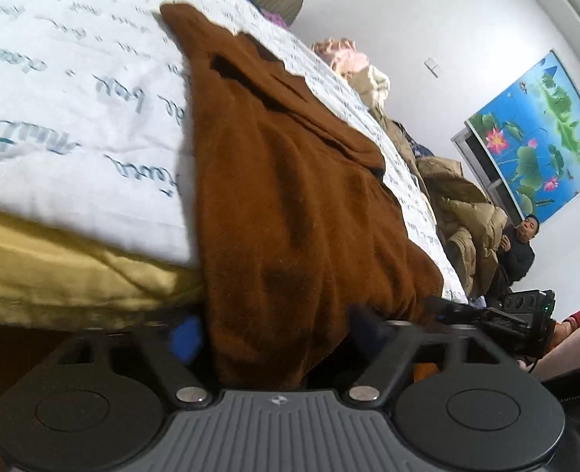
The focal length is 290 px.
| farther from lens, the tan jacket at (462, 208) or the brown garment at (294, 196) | tan jacket |
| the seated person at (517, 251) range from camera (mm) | 1733 |
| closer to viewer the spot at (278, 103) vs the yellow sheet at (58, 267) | yellow sheet at (58, 267) |
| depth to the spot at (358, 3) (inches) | 74 |
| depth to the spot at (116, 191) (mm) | 113 |
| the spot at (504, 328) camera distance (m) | 0.26 |
